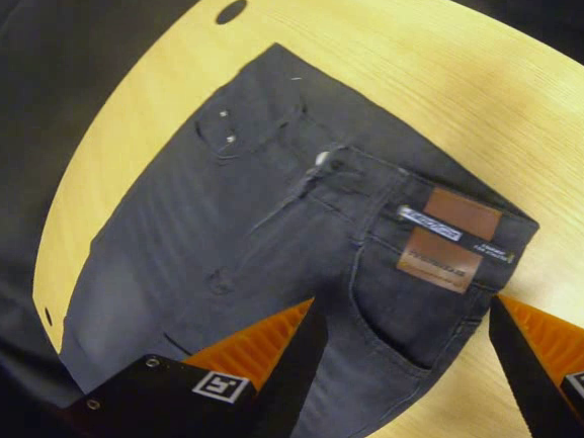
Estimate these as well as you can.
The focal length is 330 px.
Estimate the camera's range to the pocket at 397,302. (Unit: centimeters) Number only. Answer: 20.2
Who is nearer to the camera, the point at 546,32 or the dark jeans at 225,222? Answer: dark jeans at 225,222
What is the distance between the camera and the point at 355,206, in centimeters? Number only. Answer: 22.5
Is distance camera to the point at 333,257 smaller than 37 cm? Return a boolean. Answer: true
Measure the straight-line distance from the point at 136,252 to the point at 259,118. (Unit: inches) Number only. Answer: 8.5
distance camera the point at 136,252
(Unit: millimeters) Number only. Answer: 337
